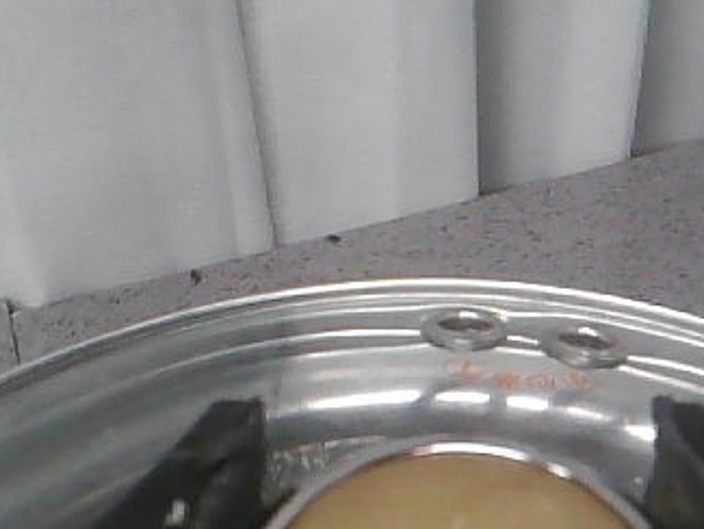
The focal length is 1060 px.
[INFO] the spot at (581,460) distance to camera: 0.153 m
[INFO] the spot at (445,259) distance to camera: 0.471 m
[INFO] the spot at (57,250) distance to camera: 0.443 m
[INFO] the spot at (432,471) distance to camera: 0.091 m
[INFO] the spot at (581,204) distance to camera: 0.507 m
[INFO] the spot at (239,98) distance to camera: 0.432 m
